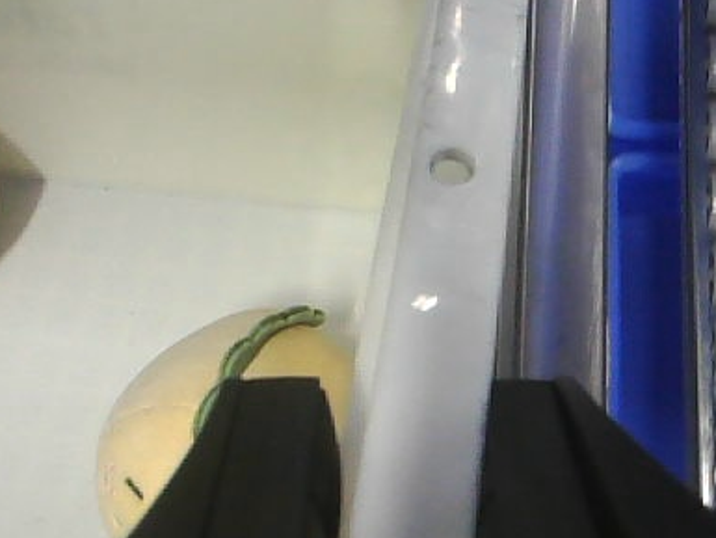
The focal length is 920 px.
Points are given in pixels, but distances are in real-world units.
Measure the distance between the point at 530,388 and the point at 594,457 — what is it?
15mm

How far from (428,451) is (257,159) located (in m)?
0.27

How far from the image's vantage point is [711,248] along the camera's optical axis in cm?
39.8

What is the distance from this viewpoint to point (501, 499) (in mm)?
88

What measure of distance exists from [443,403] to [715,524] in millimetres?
31

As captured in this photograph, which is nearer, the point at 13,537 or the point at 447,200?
the point at 447,200

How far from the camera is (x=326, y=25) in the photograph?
28.3 centimetres

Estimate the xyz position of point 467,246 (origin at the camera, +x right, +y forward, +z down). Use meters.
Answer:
(0.013, 0.110, -0.003)

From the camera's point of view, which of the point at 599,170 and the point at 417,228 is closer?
the point at 417,228

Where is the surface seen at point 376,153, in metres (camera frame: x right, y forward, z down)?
(0.007, 0.341, -0.043)

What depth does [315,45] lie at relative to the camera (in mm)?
294

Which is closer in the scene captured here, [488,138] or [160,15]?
[488,138]

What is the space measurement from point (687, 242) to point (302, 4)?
21.6 centimetres

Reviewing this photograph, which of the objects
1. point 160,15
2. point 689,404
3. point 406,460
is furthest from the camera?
point 689,404

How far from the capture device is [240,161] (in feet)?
1.20

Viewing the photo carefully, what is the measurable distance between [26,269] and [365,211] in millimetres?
142

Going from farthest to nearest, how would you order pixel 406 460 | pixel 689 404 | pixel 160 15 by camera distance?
1. pixel 689 404
2. pixel 160 15
3. pixel 406 460

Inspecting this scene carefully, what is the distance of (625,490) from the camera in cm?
8.6

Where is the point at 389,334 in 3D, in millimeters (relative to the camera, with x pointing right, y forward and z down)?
(4, 106, 7)

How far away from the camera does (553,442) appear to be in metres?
0.10

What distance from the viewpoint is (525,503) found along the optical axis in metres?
0.09

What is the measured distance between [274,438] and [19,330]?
30.9 cm

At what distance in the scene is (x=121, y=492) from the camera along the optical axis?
28.8cm
